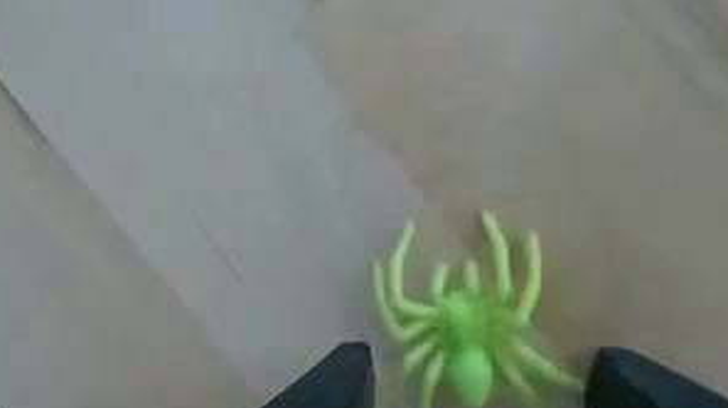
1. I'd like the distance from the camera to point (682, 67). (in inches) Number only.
4
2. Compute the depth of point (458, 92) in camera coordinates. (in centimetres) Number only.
10
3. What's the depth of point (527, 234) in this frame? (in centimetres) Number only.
10
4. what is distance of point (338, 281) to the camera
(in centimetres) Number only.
11
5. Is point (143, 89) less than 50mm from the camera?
no
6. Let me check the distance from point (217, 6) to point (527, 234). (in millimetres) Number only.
52
